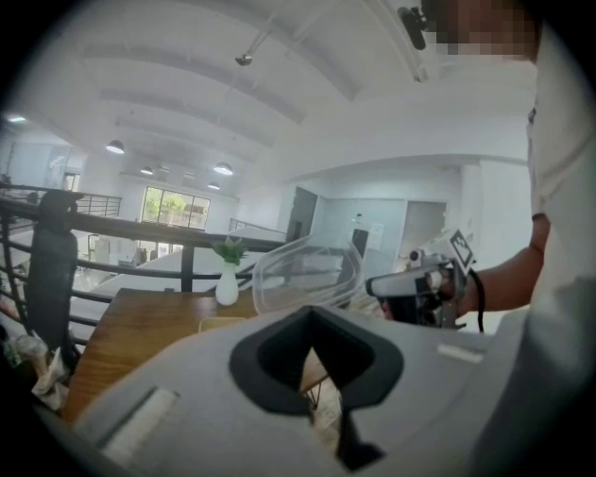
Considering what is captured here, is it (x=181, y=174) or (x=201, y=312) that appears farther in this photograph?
(x=181, y=174)

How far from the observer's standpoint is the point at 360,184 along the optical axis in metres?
3.73

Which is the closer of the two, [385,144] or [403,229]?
[385,144]

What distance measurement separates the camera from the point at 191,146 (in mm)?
4046

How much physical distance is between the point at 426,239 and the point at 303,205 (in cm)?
335.0

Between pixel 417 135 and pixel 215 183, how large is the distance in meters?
6.81

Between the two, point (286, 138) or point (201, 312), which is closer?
point (201, 312)

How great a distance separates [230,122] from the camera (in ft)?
10.57

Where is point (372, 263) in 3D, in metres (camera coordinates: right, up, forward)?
(1.877, -0.627, 3.309)

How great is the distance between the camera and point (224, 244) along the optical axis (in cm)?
58.3

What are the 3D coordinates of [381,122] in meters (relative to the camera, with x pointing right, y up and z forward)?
(1.111, 1.590, 1.431)

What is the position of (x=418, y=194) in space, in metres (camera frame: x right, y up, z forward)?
(2.748, 1.019, 2.558)

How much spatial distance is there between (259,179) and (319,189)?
1988 millimetres

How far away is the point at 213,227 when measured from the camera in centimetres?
618.4

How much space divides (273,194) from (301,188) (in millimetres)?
864

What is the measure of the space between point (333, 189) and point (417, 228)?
274.8cm

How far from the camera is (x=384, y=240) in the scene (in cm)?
313.9

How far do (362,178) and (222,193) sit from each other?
583.2 centimetres

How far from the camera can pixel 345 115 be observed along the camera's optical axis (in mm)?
1936

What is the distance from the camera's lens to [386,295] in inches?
6.14

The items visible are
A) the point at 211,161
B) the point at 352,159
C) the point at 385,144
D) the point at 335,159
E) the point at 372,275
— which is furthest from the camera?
the point at 211,161

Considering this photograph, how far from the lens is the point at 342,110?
1.99 m

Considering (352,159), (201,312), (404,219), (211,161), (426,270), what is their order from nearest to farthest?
(426,270), (201,312), (352,159), (404,219), (211,161)
